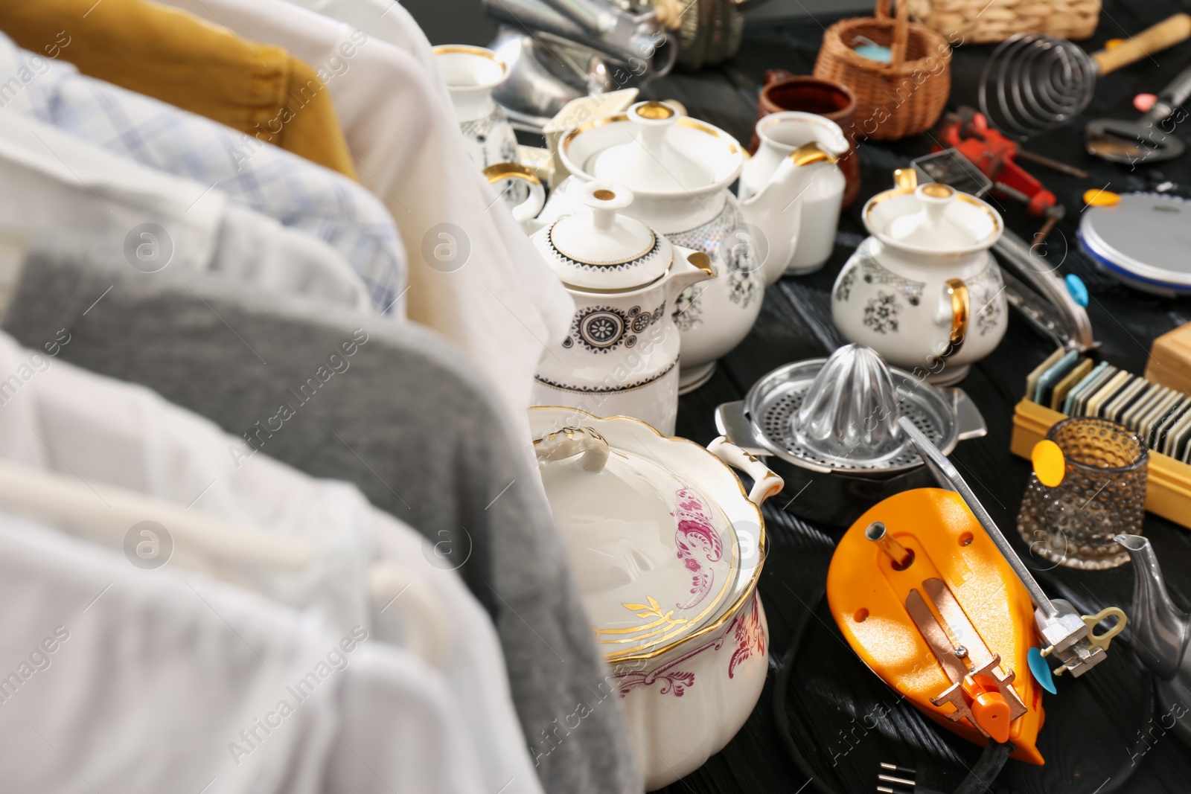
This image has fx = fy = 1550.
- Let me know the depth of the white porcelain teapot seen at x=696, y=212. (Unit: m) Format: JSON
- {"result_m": 0.961}
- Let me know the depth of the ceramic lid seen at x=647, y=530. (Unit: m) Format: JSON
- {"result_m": 0.739}
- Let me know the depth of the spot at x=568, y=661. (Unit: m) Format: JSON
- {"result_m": 0.546}
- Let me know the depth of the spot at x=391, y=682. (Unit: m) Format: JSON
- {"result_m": 0.481}
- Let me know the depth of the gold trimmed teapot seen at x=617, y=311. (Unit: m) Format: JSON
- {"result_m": 0.869}
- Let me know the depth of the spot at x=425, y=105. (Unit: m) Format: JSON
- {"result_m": 0.631}
